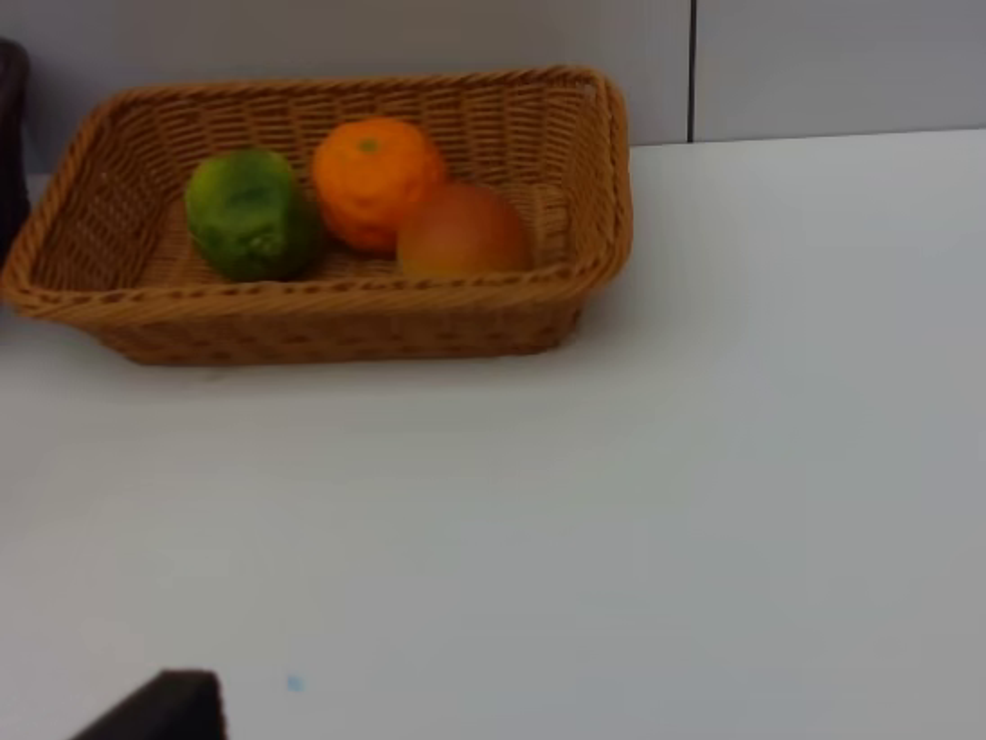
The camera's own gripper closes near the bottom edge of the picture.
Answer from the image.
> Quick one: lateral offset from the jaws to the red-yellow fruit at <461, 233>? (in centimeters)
5.6 left
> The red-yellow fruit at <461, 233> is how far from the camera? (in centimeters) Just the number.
51.9
